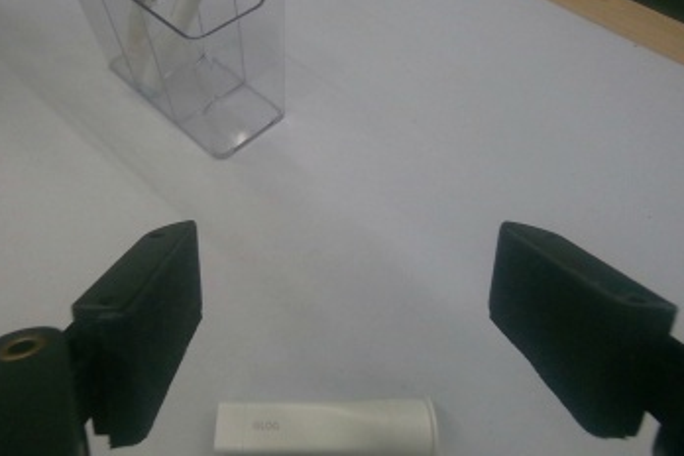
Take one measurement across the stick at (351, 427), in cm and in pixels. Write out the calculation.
Actual size ≈ 8.8 cm
Edge pixels: (215, 427), (437, 427)
Apparent size = 437 - 215 = 222 px
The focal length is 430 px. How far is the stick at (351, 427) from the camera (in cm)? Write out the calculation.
Distance = focal length * actual size / apparent size = 430 * 8.8 / 222 = 17.0 cm
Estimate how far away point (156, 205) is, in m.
0.247
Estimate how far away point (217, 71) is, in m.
0.213
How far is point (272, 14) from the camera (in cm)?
21.5
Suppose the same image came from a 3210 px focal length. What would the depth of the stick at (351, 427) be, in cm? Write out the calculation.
Distance = focal length * actual size / apparent size = 3210 * 8.8 / 222 = 127.2 cm
